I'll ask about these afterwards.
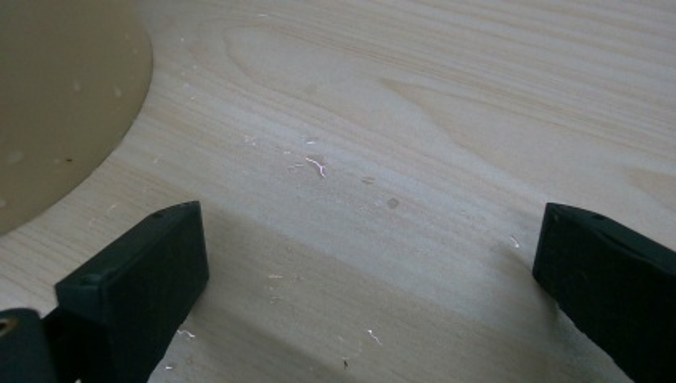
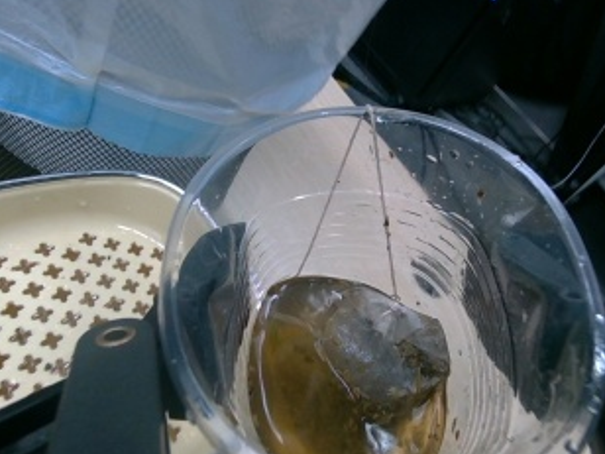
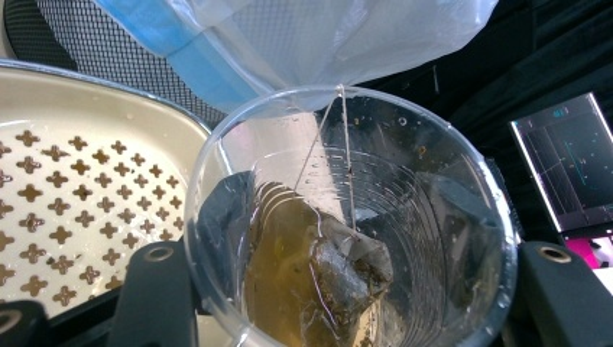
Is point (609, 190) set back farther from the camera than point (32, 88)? yes
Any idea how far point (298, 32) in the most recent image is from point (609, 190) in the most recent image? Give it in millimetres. About 2045 mm.
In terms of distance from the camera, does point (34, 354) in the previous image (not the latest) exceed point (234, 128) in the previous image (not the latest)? no
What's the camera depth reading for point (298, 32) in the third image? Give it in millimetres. It's about 145 mm away.
